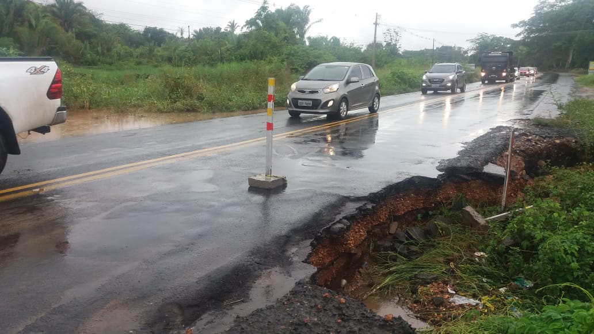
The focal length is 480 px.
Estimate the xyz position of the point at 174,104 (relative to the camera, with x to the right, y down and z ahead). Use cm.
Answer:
(-430, -219, 1695)

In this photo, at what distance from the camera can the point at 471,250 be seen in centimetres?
539

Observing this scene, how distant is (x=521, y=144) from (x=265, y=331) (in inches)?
327

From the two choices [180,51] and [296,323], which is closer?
[296,323]

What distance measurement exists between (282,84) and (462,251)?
19478 mm

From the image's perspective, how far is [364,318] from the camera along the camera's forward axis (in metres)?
3.26

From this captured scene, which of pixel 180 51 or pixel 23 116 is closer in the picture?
pixel 23 116

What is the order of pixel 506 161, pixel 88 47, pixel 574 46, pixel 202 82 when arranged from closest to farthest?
1. pixel 506 161
2. pixel 202 82
3. pixel 88 47
4. pixel 574 46

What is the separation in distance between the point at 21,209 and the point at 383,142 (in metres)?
6.98

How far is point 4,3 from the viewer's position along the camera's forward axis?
40.4 metres

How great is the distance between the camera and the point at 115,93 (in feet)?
56.5

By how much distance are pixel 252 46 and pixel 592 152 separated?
2288 cm

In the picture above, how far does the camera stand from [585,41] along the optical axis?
70438mm

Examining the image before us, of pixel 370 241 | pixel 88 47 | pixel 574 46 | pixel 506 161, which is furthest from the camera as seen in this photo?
pixel 574 46

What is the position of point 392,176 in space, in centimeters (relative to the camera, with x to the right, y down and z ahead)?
(138, 14, 700)

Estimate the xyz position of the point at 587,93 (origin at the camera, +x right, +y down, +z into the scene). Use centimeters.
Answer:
(1663, -422, 2775)

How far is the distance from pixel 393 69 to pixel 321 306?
3555 centimetres

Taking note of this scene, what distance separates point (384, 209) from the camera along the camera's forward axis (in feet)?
19.6

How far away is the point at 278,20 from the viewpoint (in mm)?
37719

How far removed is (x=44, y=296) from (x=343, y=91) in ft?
39.1

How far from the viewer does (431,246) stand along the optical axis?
18.3ft

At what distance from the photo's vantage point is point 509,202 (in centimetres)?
693
